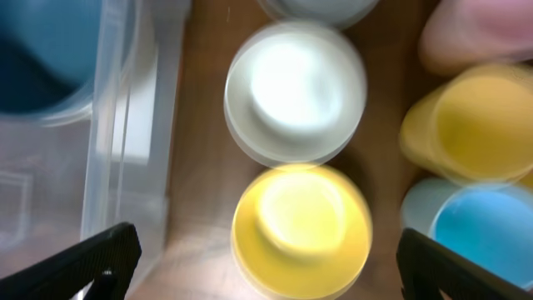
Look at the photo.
**Question:** does the gripper need to shift left to line up with the yellow bowl at pixel (302, 228)
**Answer:** nope

**Question:** Give the depth of the white bowl at pixel (295, 97) relative to the camera.
**Answer:** approximately 273 millimeters

**Question:** how far in front of the tool tip is the yellow bowl at pixel (302, 228), along the approach
**Answer:** approximately 147 millimeters

**Question:** I'm trying to aim at the white bowl at pixel (295, 97) — tell me the sideways and up/down shift.
**Answer:** 30 millimeters to the right, 5 millimeters up

**Question:** If the gripper were to line up with the light blue cup at pixel (475, 217), would it shift left or right?
**Answer:** right

**Question:** How far ahead of the fingertips, along the approach axis, is the light blue cup at pixel (475, 217)?
**Answer:** approximately 119 millimeters

